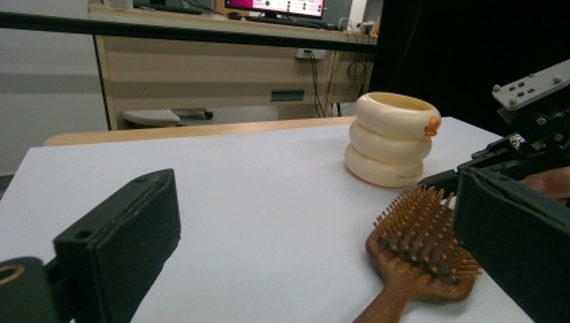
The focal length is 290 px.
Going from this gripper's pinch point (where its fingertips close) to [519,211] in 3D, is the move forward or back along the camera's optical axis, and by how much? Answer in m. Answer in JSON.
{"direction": "back", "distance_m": 0.045}

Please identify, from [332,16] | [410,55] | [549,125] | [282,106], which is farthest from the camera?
[332,16]

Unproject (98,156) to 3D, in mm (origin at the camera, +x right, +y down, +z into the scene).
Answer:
(-225, -6, 349)

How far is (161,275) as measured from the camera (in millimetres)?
210

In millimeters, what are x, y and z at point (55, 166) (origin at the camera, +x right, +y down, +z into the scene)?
(-254, 5, 320)

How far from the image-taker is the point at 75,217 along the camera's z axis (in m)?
0.253

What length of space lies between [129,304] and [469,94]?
1226 millimetres

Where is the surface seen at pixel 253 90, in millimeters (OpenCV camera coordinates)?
(-173, -381, 1569)

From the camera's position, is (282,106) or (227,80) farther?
(282,106)

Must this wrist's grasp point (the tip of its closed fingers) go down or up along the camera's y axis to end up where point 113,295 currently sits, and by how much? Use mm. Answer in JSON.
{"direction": "down", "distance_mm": 21}

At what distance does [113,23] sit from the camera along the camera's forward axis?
89.6cm

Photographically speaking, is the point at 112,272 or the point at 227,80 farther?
the point at 227,80

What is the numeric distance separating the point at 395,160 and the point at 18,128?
4.606 feet

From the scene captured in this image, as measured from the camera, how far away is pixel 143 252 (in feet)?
0.235

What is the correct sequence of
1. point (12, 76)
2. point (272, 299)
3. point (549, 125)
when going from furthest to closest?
point (12, 76), point (549, 125), point (272, 299)

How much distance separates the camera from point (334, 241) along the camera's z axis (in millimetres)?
264

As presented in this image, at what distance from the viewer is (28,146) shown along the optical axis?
1.160m

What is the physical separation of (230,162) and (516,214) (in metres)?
0.333

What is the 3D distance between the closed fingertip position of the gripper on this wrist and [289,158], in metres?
0.293

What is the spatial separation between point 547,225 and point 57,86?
1.458 metres

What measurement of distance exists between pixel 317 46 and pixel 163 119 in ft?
3.599

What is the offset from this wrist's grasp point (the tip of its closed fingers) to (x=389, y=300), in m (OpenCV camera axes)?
(0.059, 0.085, 0.080)

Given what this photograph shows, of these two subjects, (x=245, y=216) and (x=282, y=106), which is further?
(x=282, y=106)

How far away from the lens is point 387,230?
0.791 feet

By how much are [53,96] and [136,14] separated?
0.458m

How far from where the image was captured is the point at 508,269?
0.072m

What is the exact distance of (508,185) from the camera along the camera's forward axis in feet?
0.252
